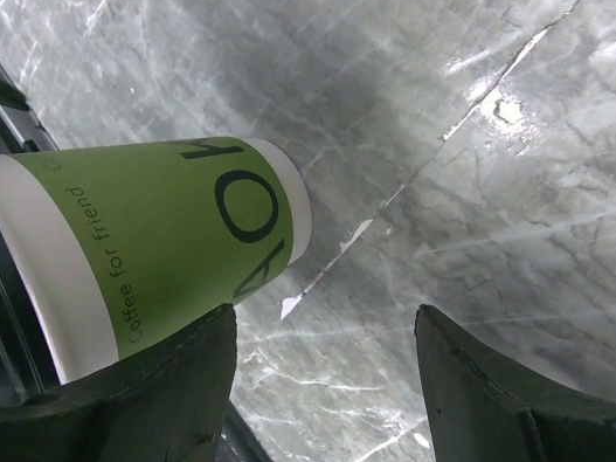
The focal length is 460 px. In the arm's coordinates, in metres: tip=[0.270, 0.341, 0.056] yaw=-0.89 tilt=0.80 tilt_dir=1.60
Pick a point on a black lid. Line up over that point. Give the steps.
Black lid: at (5, 357)
Going straight down, the gripper lands at: (398, 269)
Offset right in the picture ≈ -0.033 m
Offset up in the picture ≈ 0.011 m (measured parallel to the ground, though from here the point appears below the landing spot)
Picture right, in the arm's axes = (cos(yaw), sin(yaw)) = (cos(-0.89), sin(-0.89)) = (0.629, -0.777)
Picture up, in the arm's axes = (-sin(yaw), cos(yaw)) = (0.777, 0.629)
Move = offset right * picture right + offset up * picture up = -0.033 * (0.629, -0.777) + 0.011 * (0.777, 0.629) = (-0.012, 0.033) m
Target = tip + move = (0.270, 0.341) + (-0.012, 0.033) = (0.258, 0.374) m
Distance to move = sqrt((-0.012)^2 + 0.033^2) = 0.035 m
Lined up already (within 0.02 m)? 0.035 >= 0.02, so no
